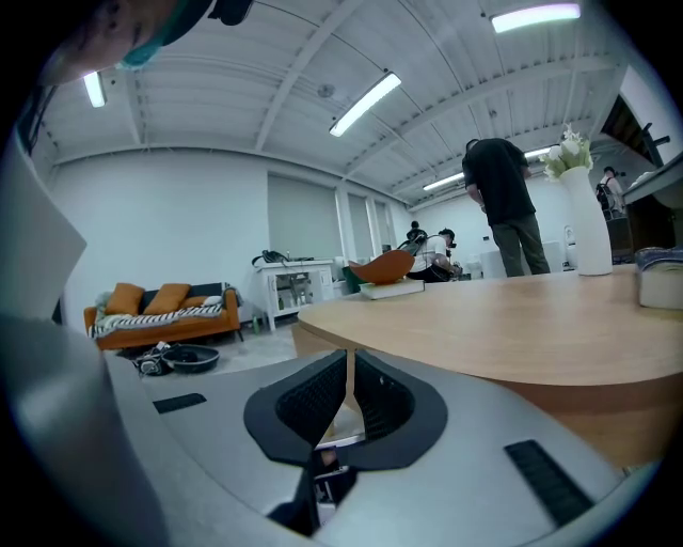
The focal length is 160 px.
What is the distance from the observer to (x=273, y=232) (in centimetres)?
252.5

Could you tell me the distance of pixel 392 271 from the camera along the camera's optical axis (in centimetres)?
46.9

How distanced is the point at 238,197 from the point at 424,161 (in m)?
3.822

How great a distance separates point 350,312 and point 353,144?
11.186 ft

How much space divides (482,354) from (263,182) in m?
3.128

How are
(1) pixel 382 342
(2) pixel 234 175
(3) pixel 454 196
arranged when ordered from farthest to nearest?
(3) pixel 454 196 → (2) pixel 234 175 → (1) pixel 382 342

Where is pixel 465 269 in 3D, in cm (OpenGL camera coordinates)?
(356.3, 9.2, -430.7)

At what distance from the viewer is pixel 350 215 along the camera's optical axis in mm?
3774

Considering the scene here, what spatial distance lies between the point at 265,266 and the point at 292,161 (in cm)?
211.1

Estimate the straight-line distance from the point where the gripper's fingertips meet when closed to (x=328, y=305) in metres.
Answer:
0.363

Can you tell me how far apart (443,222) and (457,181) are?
4.452ft

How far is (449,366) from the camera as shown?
3.84 inches

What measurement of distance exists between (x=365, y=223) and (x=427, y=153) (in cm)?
225.7

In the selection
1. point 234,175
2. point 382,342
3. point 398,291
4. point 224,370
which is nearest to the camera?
point 382,342

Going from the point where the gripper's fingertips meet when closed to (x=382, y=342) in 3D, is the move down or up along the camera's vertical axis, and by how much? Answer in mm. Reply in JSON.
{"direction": "down", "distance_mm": 23}

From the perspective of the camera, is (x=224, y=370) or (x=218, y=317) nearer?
(x=224, y=370)

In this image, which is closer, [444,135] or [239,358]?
[239,358]

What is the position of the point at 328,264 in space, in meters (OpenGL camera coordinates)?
(-0.315, 0.125, -2.392)

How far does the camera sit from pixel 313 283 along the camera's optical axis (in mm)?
2179

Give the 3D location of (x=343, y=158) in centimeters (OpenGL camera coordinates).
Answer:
(-13.0, 240.7, -298.3)

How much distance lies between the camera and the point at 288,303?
6.735 ft

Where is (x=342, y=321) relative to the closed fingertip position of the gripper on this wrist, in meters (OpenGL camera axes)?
(-0.005, -0.031, -0.166)

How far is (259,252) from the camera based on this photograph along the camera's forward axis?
2228 mm

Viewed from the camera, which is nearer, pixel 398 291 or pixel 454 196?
pixel 398 291

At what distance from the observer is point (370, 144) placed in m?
2.644

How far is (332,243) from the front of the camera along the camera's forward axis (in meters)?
3.341

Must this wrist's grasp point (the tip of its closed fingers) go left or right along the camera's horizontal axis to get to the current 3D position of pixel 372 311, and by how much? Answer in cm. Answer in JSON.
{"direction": "right", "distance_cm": 5.4}
